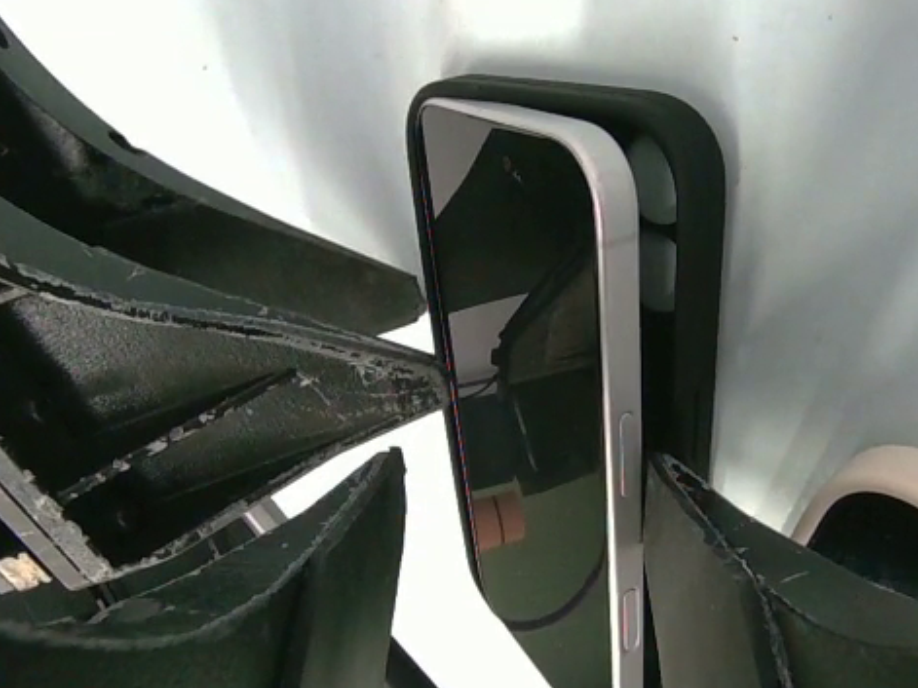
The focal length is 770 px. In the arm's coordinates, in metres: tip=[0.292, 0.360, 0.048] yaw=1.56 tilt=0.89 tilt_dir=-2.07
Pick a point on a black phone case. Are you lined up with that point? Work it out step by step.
Black phone case: at (683, 336)
Where the gripper would land if lowered vertically: (548, 451)
Gap right in the image ≈ 0.023 m
Gap up in the image ≈ 0.030 m
Image right, in the arm's axes = (cos(yaw), sin(yaw)) = (cos(1.56), sin(1.56)) = (0.011, 1.000)
Image up, in the arm's axes = (-sin(yaw), cos(yaw)) = (-1.000, 0.011)
Move = gap right × image right + gap up × image up = 0.023 × (0.011, 1.000) + 0.030 × (-1.000, 0.011) = (-0.030, 0.023) m
Target = tip + move = (0.292, 0.360) + (-0.030, 0.023) = (0.262, 0.383) m
Length of the move = √((-0.030)² + 0.023²) = 0.038 m
Lined up (within 0.02 m)? 0.038 ≥ 0.02, so no
